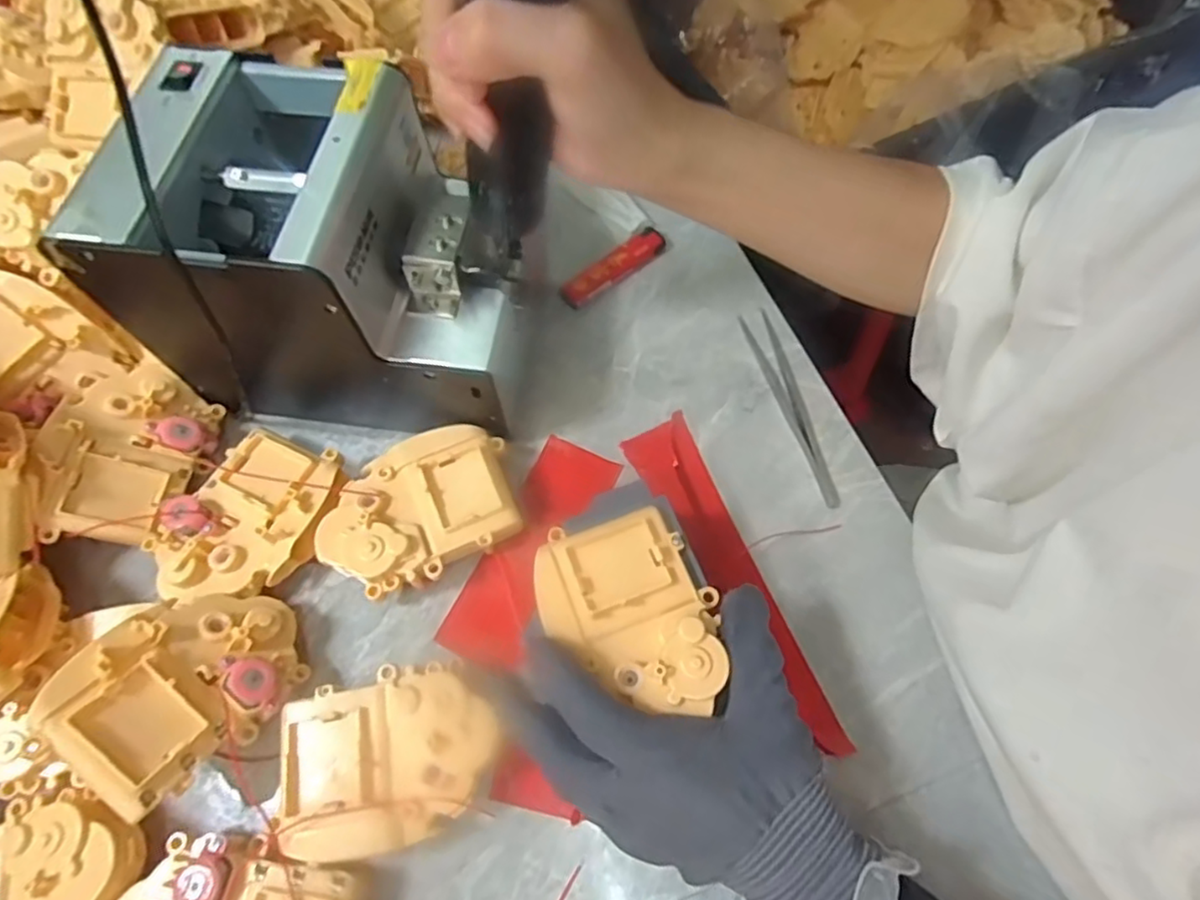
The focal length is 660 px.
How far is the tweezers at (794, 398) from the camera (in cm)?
40.0
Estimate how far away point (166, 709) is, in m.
0.280
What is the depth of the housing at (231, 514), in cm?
33.8
